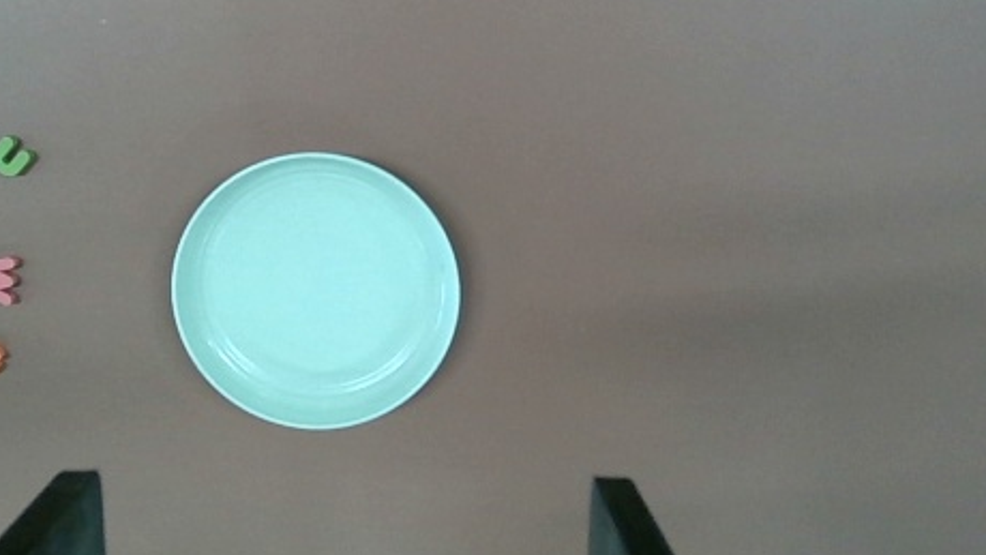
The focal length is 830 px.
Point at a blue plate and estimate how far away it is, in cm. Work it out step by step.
Pixel: (314, 286)
Endpoints: (172, 291), (459, 291)
Apparent span = 459 − 172 = 287 px
Actual span ≈ 19.9 cm
Depth = focal length × actual span / apparent span = 830 × 19.9 / 287 = 57.6 cm
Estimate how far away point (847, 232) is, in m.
0.586
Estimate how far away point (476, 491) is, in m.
0.625
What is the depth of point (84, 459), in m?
0.625
